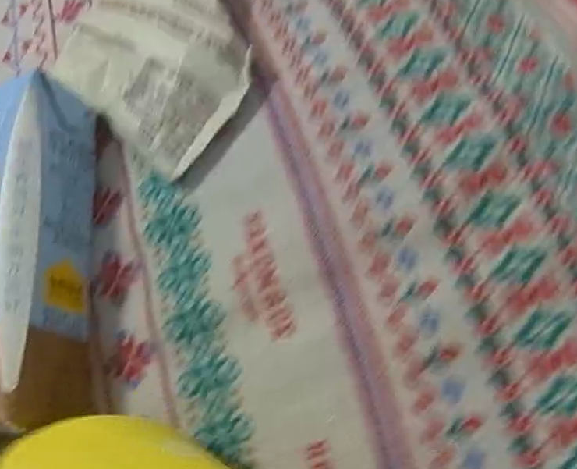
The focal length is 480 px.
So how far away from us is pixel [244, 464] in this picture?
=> It's roughly 0.138 m from the lens.
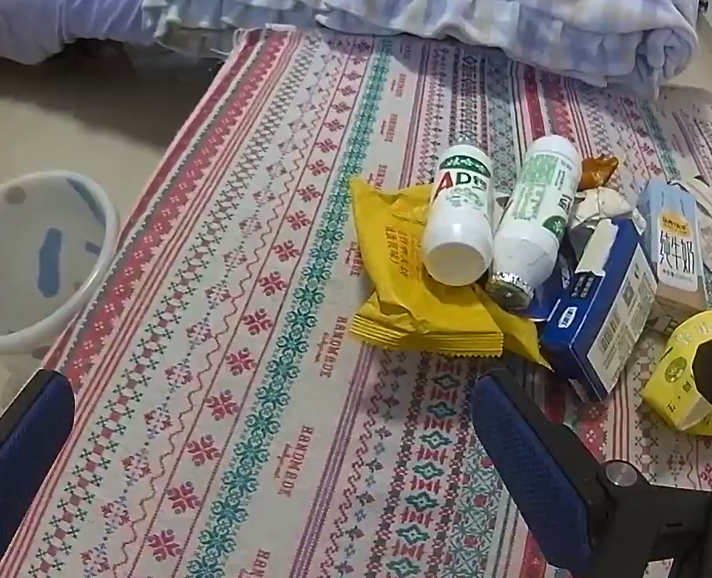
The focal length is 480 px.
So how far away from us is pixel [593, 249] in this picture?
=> It's roughly 0.255 m from the lens.
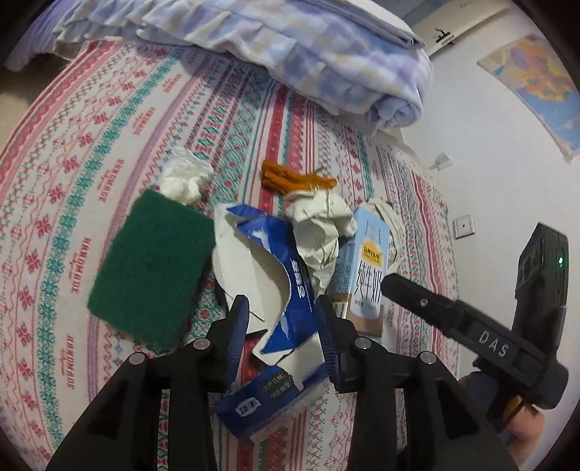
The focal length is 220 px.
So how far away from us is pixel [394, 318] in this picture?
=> It's roughly 0.245 m from the lens.
